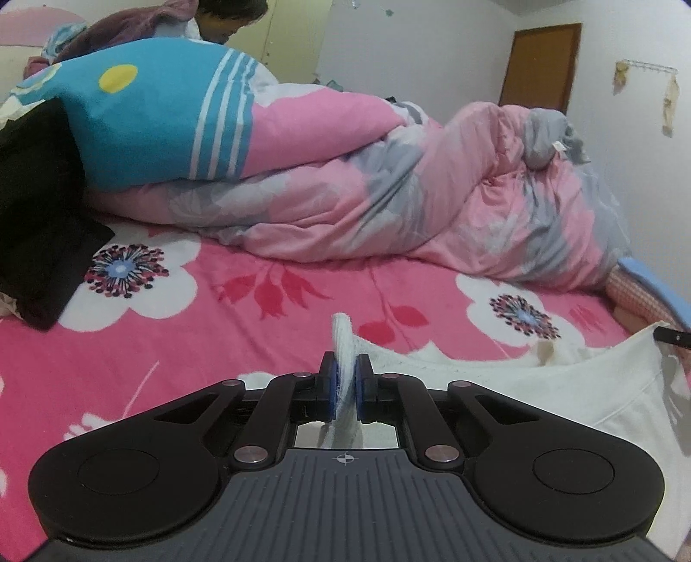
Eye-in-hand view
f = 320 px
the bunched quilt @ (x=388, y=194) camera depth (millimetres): 463
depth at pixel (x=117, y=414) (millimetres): 176
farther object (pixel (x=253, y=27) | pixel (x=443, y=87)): pixel (x=443, y=87)
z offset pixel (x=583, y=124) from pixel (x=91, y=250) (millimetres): 1126
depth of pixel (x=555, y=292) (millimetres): 592
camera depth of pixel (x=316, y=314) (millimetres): 361
